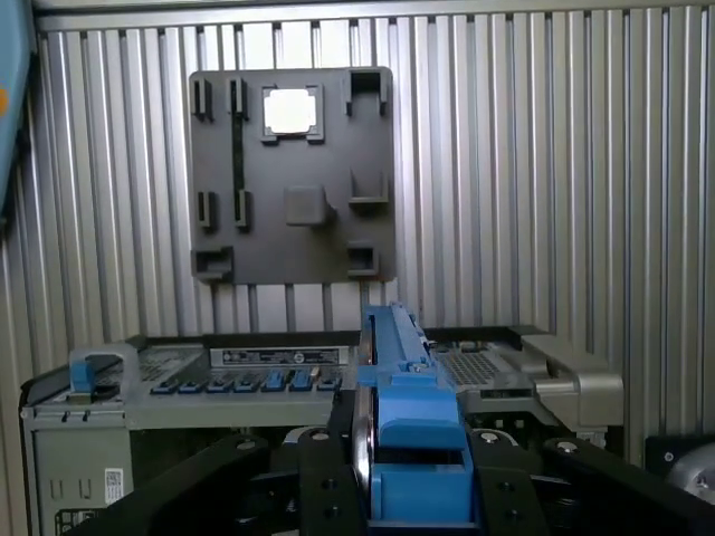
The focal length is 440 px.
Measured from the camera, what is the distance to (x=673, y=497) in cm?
8.1

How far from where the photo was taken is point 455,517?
0.291 ft

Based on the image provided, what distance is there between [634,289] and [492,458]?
0.449 meters

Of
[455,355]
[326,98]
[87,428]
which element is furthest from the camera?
[326,98]

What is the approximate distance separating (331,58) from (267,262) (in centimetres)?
22.0

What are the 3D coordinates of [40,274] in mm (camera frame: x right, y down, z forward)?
(-338, 4, 459)

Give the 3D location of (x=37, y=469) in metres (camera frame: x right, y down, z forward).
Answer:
(-0.226, 0.139, 0.304)

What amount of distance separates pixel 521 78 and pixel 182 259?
0.399m

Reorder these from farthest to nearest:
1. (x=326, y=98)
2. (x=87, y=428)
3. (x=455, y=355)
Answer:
(x=326, y=98)
(x=455, y=355)
(x=87, y=428)

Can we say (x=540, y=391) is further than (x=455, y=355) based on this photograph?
No

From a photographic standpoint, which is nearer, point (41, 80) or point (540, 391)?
point (540, 391)

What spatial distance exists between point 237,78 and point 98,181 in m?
0.184

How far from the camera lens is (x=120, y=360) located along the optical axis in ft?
1.117

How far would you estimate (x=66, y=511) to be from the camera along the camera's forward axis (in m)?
0.306

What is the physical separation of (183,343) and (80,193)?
7.50 inches

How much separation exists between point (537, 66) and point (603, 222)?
0.176 m

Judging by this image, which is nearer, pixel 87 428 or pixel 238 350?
pixel 87 428

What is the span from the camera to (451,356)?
39.2 centimetres

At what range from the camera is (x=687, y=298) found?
46.3 centimetres

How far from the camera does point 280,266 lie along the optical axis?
1.487 feet

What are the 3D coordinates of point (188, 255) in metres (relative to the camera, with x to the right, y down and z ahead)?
(-0.180, -0.016, 0.458)

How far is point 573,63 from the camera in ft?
1.464

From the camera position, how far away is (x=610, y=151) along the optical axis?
1.484 feet
